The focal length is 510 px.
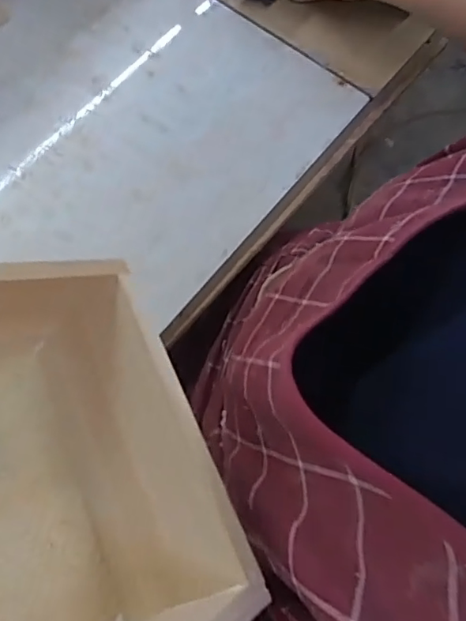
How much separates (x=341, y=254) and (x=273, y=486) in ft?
0.352

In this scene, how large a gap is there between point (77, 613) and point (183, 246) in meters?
0.272

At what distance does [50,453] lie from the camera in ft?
0.842

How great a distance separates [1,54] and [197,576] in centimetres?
49.2

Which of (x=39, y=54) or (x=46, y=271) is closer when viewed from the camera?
(x=46, y=271)

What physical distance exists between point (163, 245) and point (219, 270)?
0.179 feet

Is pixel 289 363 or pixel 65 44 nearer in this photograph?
pixel 289 363

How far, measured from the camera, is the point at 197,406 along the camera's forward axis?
0.437 meters

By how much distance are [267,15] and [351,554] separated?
485 mm

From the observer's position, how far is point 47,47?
481 mm

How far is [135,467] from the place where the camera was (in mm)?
247

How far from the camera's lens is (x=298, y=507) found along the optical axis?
225 millimetres

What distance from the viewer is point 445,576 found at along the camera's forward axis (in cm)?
17.4

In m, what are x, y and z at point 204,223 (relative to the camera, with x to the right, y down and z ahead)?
(-0.027, -0.081, 0.455)

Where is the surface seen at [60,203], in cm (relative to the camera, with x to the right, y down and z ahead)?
(-16.2, -10.0, 45.2)

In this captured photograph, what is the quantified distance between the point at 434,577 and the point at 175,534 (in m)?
0.100

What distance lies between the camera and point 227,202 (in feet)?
1.511

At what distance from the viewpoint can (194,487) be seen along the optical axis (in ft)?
0.756

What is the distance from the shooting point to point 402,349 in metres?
0.239

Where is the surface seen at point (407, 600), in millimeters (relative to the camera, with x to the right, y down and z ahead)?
(48, 78, 181)
